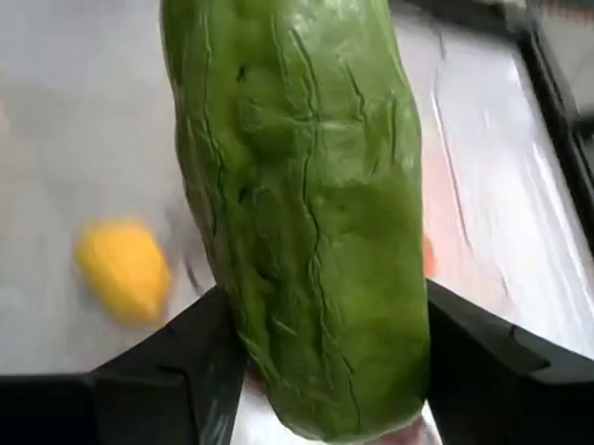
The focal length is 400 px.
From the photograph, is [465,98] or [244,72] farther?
[465,98]

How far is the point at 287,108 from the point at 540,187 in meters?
0.451

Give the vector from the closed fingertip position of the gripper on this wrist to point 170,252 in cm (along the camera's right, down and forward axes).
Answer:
(-10.1, 0.4, 18.7)

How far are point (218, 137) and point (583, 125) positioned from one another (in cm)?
56.0

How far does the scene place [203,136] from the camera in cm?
7.6

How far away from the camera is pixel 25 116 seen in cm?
32.3

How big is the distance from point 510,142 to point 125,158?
0.407 meters

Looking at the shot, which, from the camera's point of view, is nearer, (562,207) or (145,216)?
(145,216)

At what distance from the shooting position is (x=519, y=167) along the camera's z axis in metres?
0.445

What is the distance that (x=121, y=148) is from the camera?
0.331m

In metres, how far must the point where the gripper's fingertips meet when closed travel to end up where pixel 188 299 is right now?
0.198

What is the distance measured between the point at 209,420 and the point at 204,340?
0.057 feet

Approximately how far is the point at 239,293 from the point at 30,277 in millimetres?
251

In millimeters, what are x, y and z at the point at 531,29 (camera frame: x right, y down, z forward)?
(331, -274, 576)

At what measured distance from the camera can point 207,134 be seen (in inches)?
2.99

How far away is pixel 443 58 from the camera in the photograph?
1.672 feet

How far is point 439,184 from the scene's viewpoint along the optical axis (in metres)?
0.402

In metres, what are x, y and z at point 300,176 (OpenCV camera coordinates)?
(0.000, -0.008, 0.073)

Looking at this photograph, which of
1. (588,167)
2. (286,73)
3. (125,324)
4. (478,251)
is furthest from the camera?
(588,167)

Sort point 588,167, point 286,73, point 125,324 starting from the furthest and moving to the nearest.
point 588,167 → point 125,324 → point 286,73

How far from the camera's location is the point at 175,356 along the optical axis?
6.4 cm

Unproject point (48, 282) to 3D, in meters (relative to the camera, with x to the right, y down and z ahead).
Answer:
(-0.169, 0.041, 0.267)

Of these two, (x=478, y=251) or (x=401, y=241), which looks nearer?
(x=401, y=241)

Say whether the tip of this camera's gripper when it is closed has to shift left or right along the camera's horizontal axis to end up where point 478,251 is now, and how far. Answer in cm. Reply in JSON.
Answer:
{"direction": "right", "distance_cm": 15.9}

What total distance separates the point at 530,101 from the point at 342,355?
54.6 centimetres

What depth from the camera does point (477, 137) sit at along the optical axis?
45.1 centimetres

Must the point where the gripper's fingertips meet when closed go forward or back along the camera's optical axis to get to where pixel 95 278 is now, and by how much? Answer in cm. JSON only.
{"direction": "forward", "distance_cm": 13.0}
